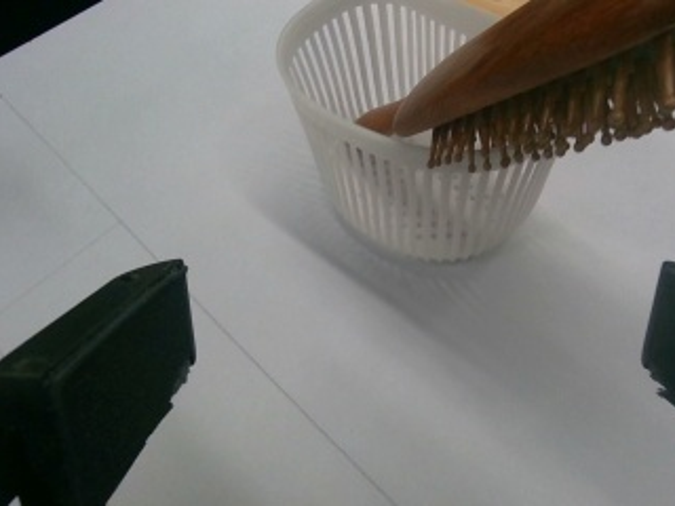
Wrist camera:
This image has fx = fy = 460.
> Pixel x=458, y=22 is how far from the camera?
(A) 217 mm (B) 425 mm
A
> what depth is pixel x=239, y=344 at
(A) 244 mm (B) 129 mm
A
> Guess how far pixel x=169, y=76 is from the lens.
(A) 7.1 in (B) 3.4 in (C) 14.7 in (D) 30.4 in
C
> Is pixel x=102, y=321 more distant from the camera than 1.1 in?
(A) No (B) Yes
B
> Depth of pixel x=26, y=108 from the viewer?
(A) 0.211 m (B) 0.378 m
B
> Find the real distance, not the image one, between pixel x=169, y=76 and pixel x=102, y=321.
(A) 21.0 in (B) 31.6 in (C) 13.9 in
C
